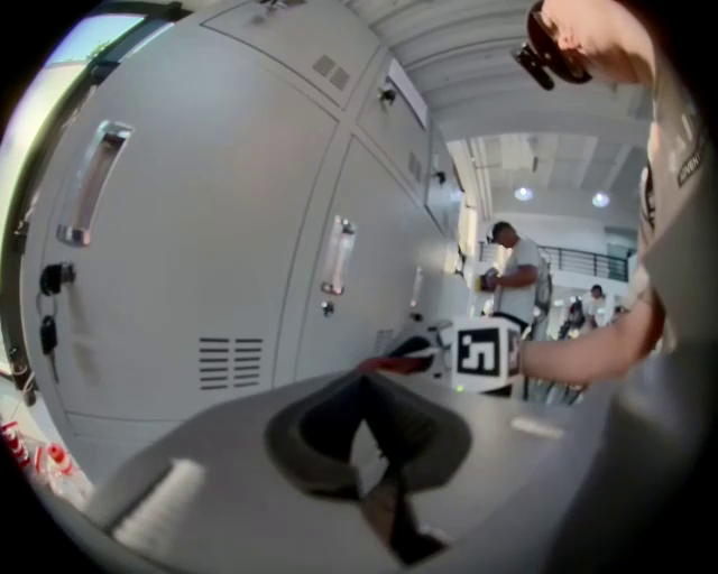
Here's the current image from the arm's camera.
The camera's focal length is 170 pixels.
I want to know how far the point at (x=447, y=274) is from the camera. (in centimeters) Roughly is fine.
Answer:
69 centimetres
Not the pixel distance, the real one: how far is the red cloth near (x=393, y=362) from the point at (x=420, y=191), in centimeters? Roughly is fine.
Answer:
43 centimetres
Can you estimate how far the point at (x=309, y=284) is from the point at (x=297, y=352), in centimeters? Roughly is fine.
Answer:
9 centimetres
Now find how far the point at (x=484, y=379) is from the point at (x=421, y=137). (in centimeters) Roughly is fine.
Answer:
61 centimetres
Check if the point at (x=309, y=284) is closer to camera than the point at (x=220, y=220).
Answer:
No
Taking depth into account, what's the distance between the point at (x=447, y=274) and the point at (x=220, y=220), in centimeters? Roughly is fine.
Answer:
76 centimetres
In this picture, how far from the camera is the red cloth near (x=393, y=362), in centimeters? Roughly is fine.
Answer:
24 centimetres
